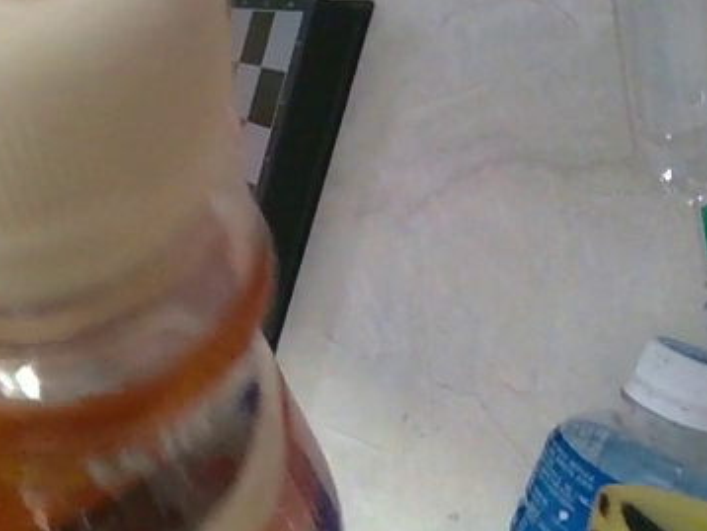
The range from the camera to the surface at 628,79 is 29 cm.
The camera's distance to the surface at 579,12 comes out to 37 cm.
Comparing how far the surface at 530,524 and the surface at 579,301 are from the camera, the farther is the surface at 579,301.
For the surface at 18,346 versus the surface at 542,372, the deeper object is the surface at 542,372.
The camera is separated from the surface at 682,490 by 25 cm.
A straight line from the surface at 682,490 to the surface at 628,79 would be 14 cm long.
